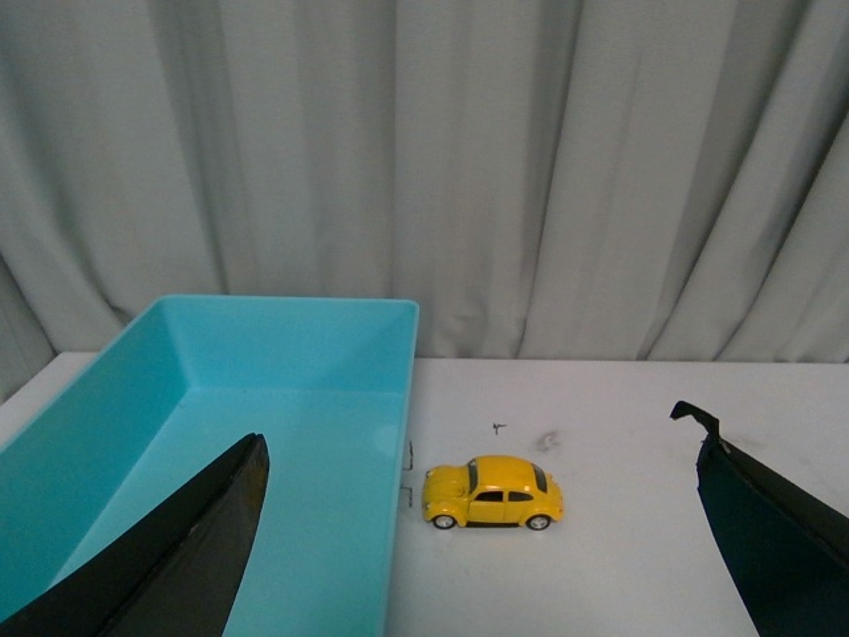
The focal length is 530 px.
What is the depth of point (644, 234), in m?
0.475
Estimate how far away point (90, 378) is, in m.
0.389
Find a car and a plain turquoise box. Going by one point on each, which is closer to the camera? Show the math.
Car: pixel (496, 490), depth ≈ 37.3 cm
Plain turquoise box: pixel (137, 418), depth ≈ 44.1 cm
Comparison: 37.3 < 44.1
Closer to the camera: car
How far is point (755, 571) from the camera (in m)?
0.084
